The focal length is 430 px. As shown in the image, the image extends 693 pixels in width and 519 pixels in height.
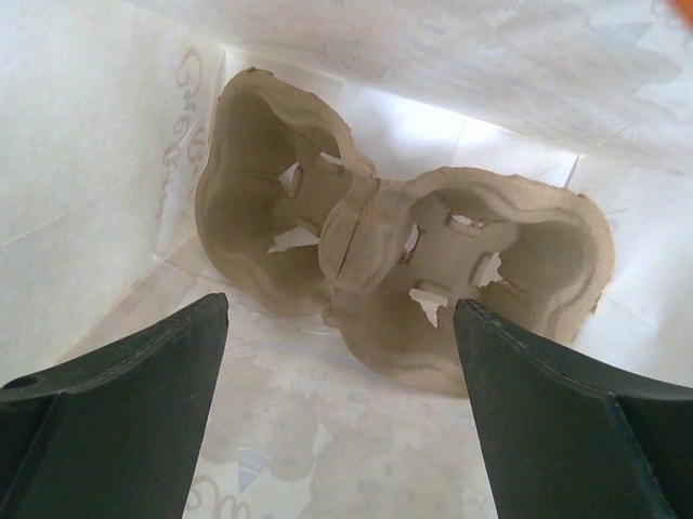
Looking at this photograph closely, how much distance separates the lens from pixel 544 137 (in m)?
0.25

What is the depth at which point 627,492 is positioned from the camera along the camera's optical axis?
0.06 meters

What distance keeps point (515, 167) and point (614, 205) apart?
0.06 m

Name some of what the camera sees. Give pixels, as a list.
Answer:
- brown pulp two-cup carrier (401, 271)
- bag (99, 162)

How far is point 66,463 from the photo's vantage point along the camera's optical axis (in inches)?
2.61

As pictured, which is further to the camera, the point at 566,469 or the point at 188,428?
the point at 188,428

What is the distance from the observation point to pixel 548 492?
8.4 cm

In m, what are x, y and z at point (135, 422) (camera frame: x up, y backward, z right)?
(-0.034, -0.087, -0.044)

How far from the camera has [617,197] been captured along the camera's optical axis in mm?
255

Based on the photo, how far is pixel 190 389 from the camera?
0.12 meters

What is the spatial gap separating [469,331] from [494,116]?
0.546 feet

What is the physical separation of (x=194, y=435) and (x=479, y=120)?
22.9 cm

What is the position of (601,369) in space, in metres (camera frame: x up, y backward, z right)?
(-0.023, -0.086, 0.052)

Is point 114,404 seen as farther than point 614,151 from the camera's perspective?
No

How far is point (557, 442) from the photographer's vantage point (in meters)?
0.08

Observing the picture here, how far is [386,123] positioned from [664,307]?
207mm

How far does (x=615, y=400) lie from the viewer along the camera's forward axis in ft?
0.21

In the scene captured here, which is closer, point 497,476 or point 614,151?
point 497,476
